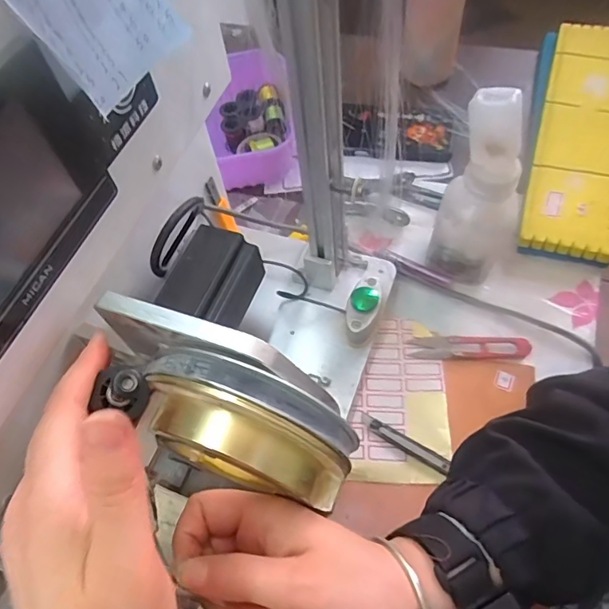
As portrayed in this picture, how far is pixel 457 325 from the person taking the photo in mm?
467

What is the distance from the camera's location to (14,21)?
0.606 feet

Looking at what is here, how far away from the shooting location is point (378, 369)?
0.436 meters

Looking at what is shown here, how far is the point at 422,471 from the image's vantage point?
38.7 cm

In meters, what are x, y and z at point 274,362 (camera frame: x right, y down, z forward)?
(-0.014, 0.028, 0.229)

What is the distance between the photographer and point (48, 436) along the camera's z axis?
0.627 ft

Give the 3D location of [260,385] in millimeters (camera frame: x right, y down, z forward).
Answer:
(-20, 38, 222)

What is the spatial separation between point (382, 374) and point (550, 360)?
0.147m

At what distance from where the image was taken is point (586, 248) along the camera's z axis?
46.2 cm

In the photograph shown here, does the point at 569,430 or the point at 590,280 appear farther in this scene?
the point at 590,280

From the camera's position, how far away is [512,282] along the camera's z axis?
471mm

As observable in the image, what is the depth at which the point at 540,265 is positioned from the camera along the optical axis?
1.586 feet

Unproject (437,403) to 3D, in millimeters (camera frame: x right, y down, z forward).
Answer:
(112, 86, 415)

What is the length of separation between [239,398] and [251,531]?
8.0cm

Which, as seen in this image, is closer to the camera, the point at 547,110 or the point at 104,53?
the point at 104,53

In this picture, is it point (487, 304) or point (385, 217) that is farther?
point (385, 217)

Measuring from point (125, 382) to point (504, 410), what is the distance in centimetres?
32.6

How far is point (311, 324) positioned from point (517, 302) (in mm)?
191

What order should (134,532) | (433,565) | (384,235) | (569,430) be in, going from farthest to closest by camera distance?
1. (384,235)
2. (569,430)
3. (433,565)
4. (134,532)

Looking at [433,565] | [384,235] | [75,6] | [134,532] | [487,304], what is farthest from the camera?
[384,235]

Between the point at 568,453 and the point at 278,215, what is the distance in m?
0.374

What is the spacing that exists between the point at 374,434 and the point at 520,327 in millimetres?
168

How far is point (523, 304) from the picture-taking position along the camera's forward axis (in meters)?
0.456
